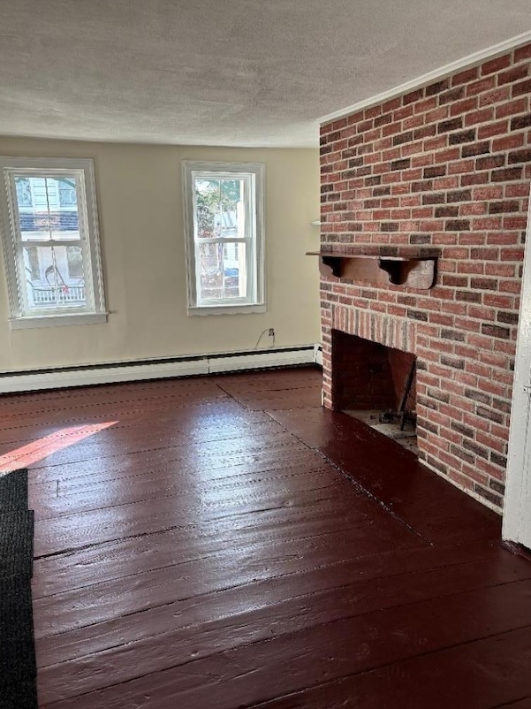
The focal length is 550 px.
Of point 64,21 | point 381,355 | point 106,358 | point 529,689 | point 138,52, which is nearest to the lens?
point 529,689

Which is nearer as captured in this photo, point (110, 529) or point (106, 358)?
point (110, 529)

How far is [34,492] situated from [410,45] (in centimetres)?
301

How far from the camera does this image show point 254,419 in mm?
4353

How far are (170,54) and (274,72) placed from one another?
0.58 metres

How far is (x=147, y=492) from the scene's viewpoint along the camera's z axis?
3.14 metres

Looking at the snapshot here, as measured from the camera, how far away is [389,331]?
3.59 m

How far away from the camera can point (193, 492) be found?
3126 millimetres

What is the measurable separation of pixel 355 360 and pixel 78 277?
2.78 metres

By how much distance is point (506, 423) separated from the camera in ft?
8.87

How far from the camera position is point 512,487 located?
8.27 ft

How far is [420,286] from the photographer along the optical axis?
320 cm

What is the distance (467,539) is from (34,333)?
165 inches

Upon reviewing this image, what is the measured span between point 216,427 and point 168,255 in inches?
81.3

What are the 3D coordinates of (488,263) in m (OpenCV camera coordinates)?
(1.10, -0.45, 2.73)

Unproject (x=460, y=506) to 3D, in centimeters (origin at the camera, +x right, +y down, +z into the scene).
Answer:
(102, 79, 291)

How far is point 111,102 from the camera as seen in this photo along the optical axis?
346cm

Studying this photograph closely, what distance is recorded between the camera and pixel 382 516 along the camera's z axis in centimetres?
284

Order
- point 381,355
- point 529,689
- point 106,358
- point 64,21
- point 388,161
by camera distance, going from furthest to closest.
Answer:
point 106,358 → point 381,355 → point 388,161 → point 64,21 → point 529,689

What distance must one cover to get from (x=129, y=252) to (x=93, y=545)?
3.33 m

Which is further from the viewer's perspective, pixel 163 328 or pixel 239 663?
pixel 163 328

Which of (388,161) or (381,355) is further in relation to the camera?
(381,355)

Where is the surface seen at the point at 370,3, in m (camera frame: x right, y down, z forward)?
(0.39, -1.29, 2.01)
